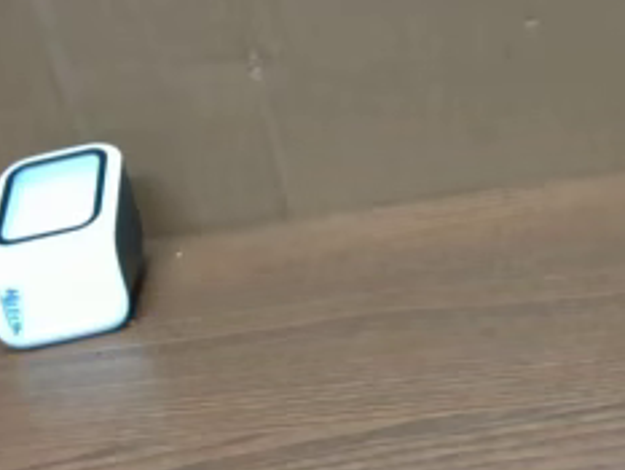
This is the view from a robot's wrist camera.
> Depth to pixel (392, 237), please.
Roughly 59.6 centimeters.
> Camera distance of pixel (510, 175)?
Roughly 62.0 centimeters.
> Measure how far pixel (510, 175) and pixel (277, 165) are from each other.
Roughly 17.1 centimeters.
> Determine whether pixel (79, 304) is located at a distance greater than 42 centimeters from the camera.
Yep.
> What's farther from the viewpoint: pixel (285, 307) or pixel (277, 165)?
Pixel (277, 165).
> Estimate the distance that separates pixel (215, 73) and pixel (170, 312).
Roughly 17.6 centimeters.
